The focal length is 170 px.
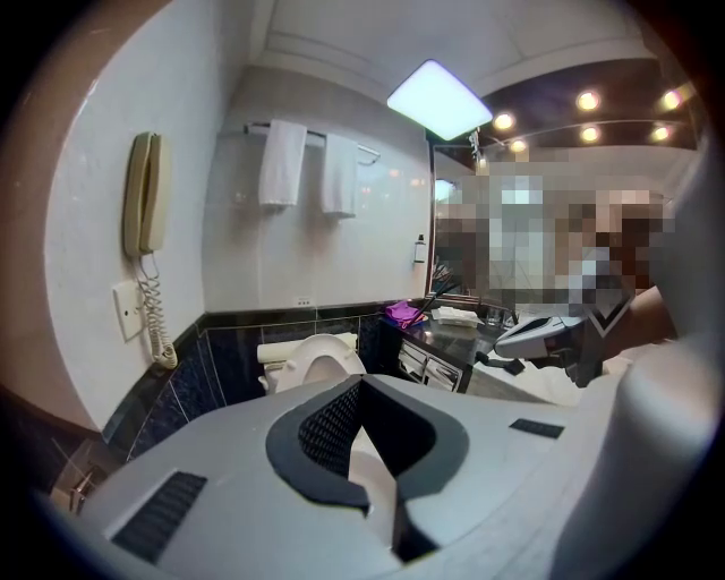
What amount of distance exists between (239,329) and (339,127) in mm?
1023

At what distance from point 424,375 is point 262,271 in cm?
79.1

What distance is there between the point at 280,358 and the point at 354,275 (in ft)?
1.593

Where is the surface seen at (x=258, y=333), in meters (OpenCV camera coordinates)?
(-0.413, 0.196, 0.644)

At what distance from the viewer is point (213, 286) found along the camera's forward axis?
1.766 feet

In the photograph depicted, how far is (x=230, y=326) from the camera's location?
0.586m

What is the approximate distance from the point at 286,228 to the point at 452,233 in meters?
1.067

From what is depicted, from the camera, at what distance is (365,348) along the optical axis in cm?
91.4

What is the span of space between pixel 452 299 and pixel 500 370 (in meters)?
0.646

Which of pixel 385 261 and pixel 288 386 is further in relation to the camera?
pixel 385 261

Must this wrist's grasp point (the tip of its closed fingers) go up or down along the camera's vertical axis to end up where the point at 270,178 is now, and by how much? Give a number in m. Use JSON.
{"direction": "up", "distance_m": 0.430}

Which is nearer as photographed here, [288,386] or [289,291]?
[288,386]

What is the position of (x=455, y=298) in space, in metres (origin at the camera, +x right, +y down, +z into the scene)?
(0.627, 0.075, 1.009)

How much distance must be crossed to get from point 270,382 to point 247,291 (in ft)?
1.174

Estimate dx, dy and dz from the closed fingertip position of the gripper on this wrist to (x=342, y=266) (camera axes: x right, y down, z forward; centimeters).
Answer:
(-7.8, -14.5, 66.9)

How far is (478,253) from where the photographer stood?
100.0cm

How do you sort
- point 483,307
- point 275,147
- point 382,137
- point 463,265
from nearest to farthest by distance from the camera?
1. point 275,147
2. point 382,137
3. point 483,307
4. point 463,265

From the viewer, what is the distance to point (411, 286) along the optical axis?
100.5cm

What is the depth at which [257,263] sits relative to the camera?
1.993ft

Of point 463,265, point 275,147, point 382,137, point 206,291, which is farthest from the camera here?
point 463,265

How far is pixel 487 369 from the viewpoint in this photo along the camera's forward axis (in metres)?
0.434

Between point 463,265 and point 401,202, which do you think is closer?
point 401,202

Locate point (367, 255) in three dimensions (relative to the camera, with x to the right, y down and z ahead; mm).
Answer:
(47, -155, 832)

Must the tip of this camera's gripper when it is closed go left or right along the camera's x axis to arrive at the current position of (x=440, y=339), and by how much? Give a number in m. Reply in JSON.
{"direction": "right", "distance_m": 0.344}

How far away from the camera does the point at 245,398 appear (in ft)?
2.095

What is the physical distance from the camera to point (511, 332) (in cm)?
20.9

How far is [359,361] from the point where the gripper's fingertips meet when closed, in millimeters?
575
